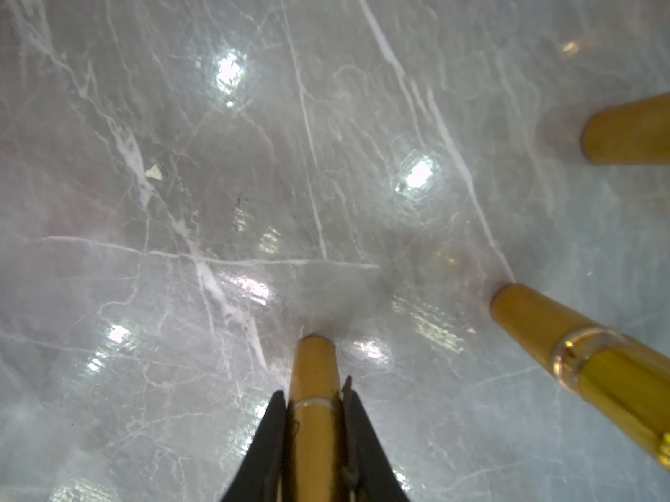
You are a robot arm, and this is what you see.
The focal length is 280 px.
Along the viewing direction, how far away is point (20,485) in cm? 13.6
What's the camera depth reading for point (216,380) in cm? 12.3
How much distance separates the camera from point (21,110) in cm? 9.6
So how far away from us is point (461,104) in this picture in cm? 9.9
